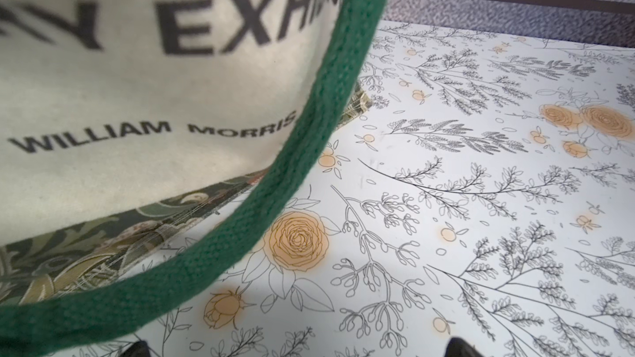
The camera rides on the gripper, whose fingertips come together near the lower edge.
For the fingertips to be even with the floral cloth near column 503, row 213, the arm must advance 10.8 cm.
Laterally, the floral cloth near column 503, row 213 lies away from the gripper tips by 14.1 cm right.
